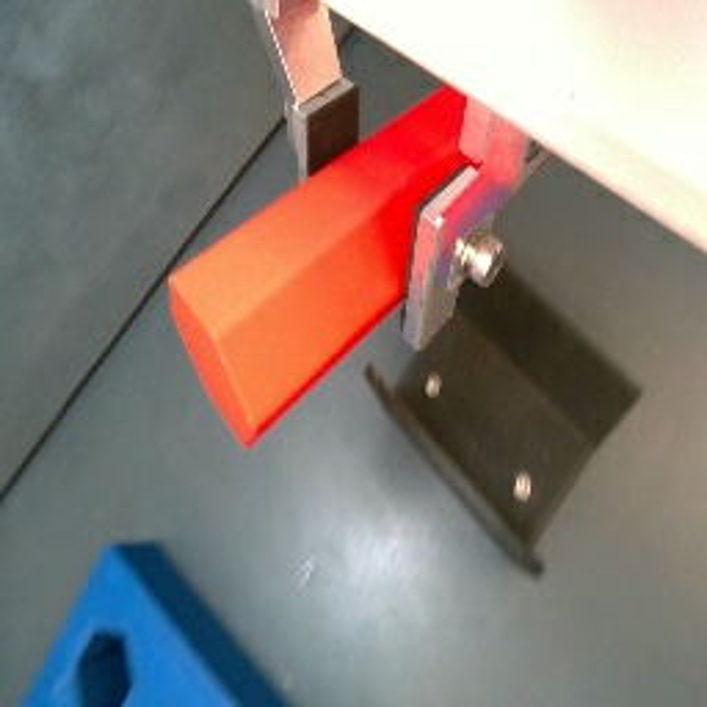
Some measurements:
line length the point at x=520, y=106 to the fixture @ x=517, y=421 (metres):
0.241
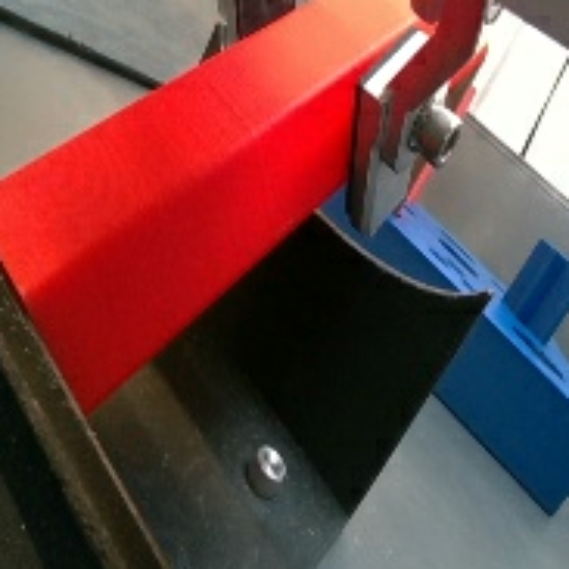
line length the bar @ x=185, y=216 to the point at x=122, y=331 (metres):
0.021
